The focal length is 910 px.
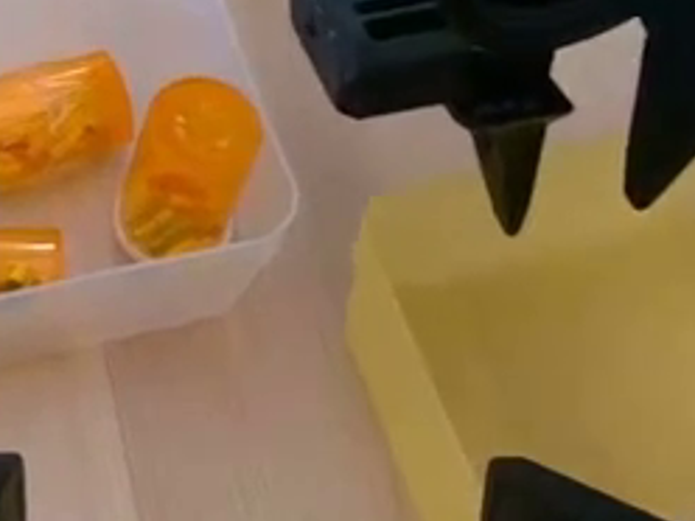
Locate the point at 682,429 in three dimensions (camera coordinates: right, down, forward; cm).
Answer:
(12.6, 6.6, 36.8)

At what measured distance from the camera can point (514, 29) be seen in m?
0.24

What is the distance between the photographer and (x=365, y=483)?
1.079ft

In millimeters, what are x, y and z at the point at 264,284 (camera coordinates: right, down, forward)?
(-34, 10, 360)

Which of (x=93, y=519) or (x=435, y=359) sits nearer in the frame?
(x=93, y=519)

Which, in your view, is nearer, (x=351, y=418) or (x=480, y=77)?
(x=480, y=77)

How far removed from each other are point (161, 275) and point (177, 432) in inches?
2.61

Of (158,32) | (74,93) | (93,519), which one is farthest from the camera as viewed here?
(158,32)

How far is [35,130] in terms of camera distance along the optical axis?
332 mm

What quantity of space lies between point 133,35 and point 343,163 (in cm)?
10.5

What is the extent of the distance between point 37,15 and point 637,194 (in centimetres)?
23.3

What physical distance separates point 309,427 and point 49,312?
0.11 meters

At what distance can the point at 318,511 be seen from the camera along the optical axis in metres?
0.32

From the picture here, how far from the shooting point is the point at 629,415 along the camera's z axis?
0.37m

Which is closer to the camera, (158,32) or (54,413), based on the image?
(54,413)

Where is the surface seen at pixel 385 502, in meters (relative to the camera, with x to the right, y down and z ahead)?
(0.013, 0.088, 0.327)

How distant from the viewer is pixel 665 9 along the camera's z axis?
0.24 meters

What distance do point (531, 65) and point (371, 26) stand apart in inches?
1.83

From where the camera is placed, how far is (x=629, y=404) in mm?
368

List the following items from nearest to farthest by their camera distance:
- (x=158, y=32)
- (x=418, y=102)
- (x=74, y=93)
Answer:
(x=418, y=102)
(x=74, y=93)
(x=158, y=32)

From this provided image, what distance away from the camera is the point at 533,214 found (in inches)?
15.43

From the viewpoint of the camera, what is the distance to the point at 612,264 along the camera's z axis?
0.40 meters

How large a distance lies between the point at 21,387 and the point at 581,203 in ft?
0.78
